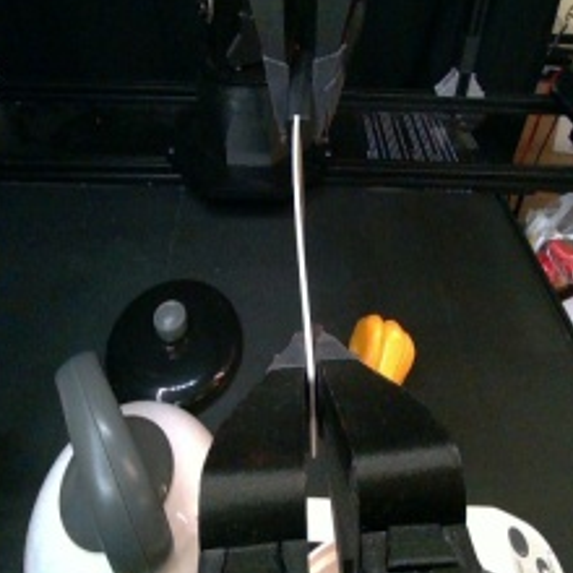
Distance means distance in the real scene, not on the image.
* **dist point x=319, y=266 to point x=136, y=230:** 0.189 m
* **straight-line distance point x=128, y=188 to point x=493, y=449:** 0.407 m
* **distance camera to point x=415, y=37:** 0.620 m
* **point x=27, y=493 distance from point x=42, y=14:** 0.571 m
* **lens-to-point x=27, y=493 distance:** 0.273 m
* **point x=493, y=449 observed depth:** 0.283 m
